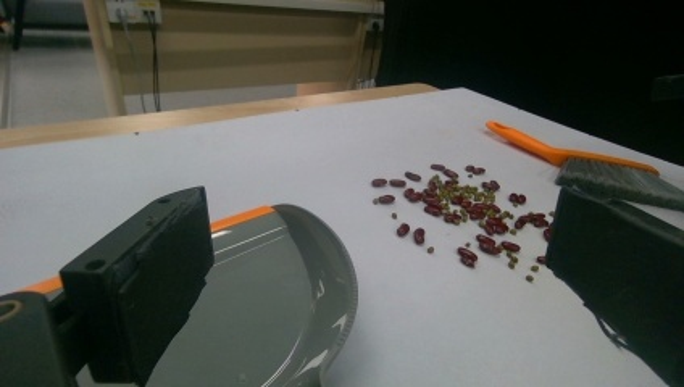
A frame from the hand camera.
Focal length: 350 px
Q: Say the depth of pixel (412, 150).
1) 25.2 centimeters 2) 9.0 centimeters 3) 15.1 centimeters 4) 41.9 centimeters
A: 4) 41.9 centimeters
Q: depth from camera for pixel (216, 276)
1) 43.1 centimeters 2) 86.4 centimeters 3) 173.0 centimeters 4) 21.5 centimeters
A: 4) 21.5 centimeters
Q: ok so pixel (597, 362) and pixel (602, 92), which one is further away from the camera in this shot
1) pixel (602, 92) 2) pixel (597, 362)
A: 1) pixel (602, 92)
